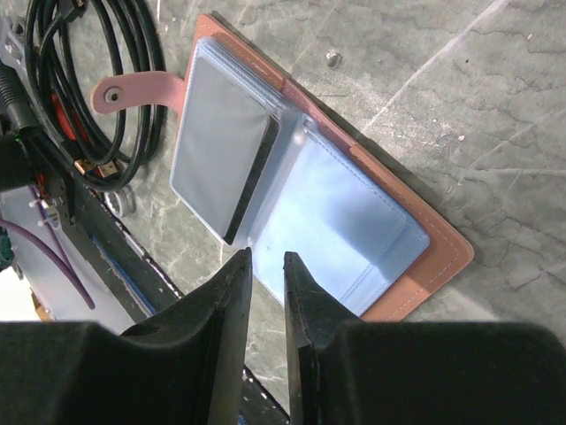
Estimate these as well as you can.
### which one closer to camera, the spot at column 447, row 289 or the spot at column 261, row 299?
The spot at column 447, row 289 is closest.

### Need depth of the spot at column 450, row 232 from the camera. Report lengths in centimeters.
About 13.1 cm.

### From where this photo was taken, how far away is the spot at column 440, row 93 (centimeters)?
Maybe 12.3 cm.

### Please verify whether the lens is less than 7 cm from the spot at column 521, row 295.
no

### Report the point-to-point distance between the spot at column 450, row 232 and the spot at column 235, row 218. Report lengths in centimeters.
That's roughly 10.8 cm.

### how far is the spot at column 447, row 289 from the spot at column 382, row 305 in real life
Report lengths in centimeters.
My estimate is 2.7 cm.

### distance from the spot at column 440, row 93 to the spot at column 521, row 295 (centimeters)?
I get 7.2 cm.

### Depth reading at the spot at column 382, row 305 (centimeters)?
Close to 16.1 cm.

